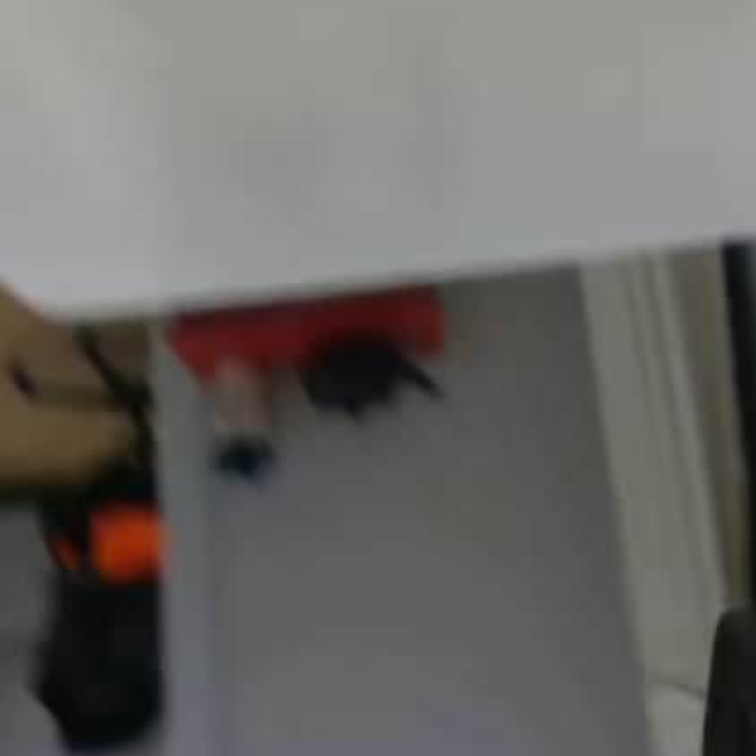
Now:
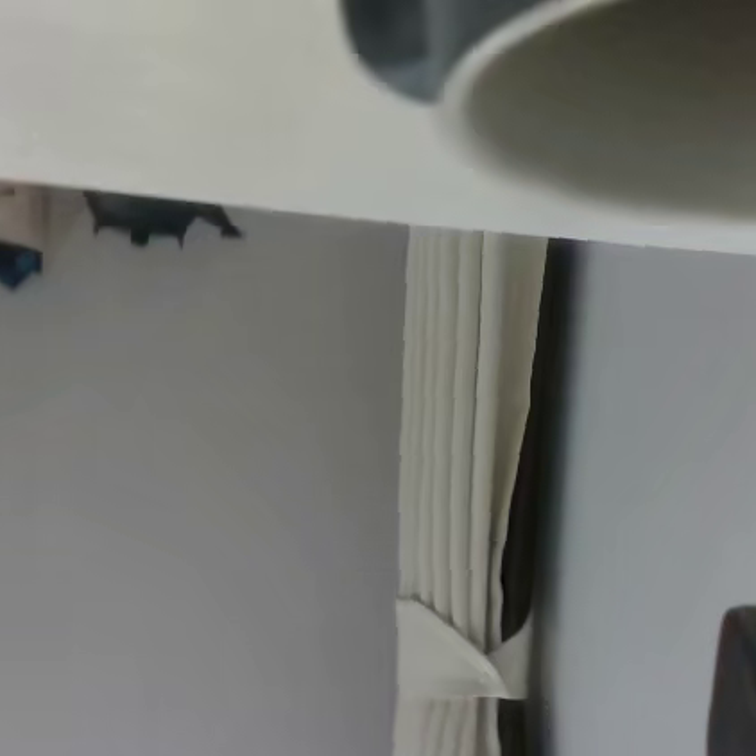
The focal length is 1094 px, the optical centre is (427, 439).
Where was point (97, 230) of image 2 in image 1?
[318, 415]
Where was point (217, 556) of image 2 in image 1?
[470, 701]
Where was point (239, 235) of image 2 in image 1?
[439, 392]
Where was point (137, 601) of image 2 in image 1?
out of view
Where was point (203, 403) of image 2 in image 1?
[433, 555]
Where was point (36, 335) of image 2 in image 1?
[278, 519]
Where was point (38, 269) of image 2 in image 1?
[274, 461]
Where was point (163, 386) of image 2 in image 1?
[395, 544]
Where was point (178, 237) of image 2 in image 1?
[385, 403]
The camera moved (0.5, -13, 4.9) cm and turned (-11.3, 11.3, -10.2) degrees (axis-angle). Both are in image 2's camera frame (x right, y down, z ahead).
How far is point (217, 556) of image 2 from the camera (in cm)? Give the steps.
Same point in image 1: (470, 701)
Lens distortion: small
With the camera's turn undone = (470, 701) rotated by (11.3, -11.3, 10.2) degrees = (227, 467)
Shift in y = 467 - 556 = -89 px
Pixels from centre = 467 - 439 = 28 px
Depth = (focal length * move down - pixels from centre * move ahead) / shift = (1094 * (-13) - 28 * 4.9) / (-89) = (-14222 - 137.2) / (-89) = -14359.2 / (-89) = 161.3 cm
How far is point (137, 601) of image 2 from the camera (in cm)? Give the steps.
Same point in image 1: out of view, so can't triangulate
Depth by eye ~ 159.6 cm
